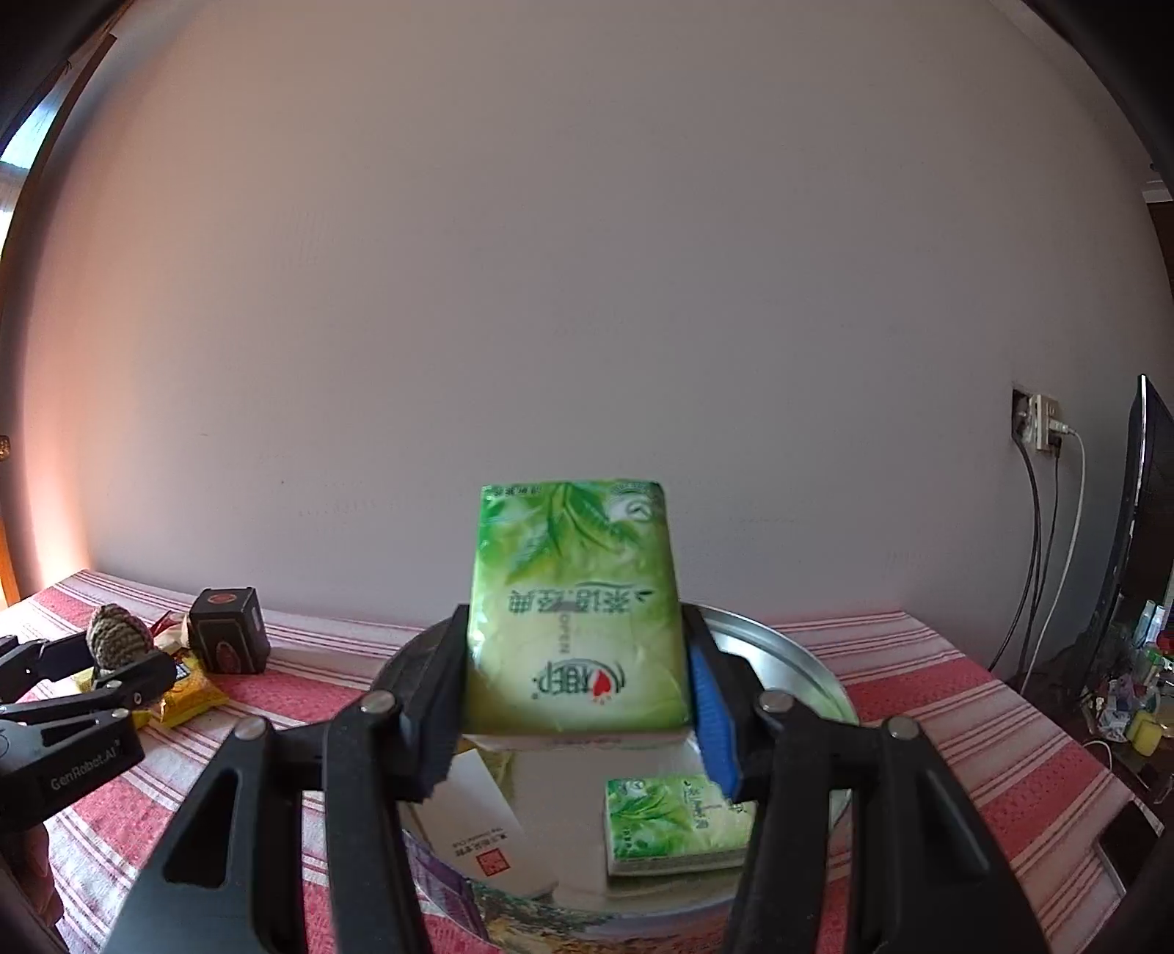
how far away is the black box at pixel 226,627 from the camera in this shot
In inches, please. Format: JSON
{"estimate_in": 10.4}
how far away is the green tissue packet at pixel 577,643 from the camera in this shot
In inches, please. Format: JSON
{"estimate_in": 3.8}
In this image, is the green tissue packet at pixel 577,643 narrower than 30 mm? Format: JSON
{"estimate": false}
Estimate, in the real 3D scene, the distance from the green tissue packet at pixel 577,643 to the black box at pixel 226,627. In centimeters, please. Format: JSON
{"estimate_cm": 32.9}
